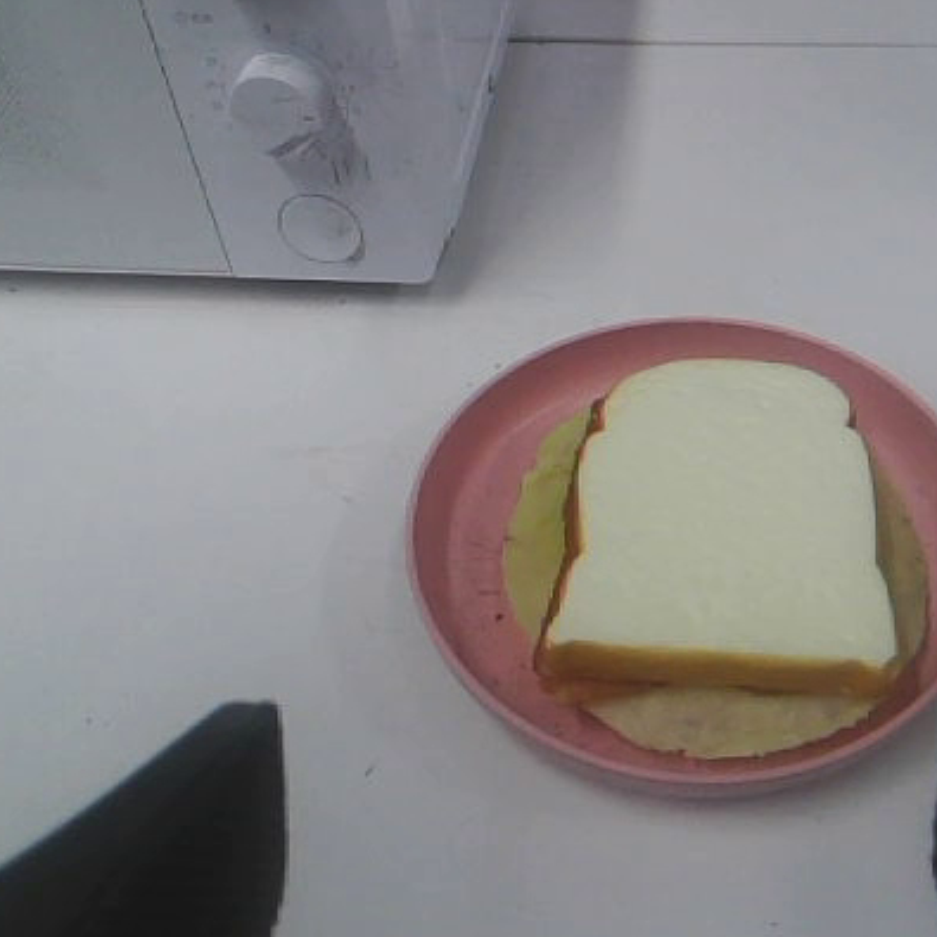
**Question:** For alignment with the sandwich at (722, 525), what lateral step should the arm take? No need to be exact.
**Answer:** Right by 42 millimeters

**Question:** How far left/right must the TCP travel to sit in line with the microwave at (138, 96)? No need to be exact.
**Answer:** Left by 180 millimeters

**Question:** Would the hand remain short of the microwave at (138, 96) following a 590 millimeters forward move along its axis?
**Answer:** No

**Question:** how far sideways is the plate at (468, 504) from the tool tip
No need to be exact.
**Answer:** Left by 49 millimeters

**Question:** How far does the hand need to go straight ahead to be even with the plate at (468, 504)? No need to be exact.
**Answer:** About 323 millimeters

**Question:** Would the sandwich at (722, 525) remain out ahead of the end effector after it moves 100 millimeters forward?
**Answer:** Yes

